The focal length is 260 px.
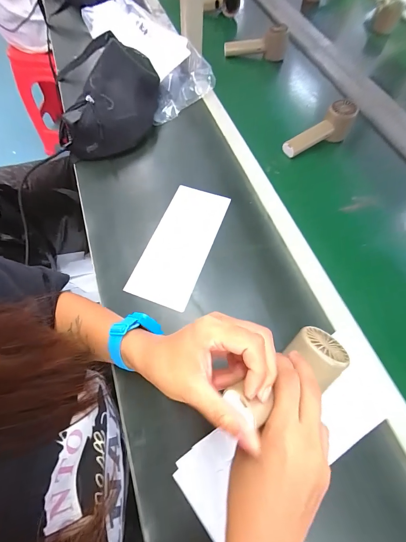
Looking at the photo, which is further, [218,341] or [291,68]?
[291,68]

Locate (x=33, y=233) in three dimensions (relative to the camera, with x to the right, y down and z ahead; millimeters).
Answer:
(-538, -119, 813)

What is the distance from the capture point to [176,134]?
55.1 centimetres

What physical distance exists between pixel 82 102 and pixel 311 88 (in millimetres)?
649

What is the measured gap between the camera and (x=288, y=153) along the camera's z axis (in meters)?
0.50

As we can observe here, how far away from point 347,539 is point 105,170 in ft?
2.12

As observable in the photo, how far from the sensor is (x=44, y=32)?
100.7 cm

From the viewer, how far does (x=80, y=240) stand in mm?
980

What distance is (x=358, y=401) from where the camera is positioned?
31.6cm

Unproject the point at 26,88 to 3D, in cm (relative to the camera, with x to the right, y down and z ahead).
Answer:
(-88.2, -90.6, 127.2)

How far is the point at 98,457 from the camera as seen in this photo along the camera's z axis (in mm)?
241

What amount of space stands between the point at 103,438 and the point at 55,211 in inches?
28.86

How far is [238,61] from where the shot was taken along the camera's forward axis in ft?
2.27

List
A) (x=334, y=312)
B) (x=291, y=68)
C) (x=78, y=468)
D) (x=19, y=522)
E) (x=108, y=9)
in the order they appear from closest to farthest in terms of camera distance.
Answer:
(x=19, y=522), (x=78, y=468), (x=334, y=312), (x=108, y=9), (x=291, y=68)

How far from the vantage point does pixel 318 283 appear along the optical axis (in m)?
0.39

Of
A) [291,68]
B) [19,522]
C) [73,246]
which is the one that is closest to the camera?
[19,522]

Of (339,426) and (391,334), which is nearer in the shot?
(339,426)

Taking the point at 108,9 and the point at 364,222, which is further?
the point at 108,9

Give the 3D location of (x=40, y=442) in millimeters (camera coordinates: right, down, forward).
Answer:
(-125, 132, 197)

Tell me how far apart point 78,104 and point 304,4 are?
2.951 ft

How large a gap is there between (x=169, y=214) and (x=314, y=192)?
10.77 inches

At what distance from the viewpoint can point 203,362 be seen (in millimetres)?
199

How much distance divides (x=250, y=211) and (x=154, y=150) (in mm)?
264
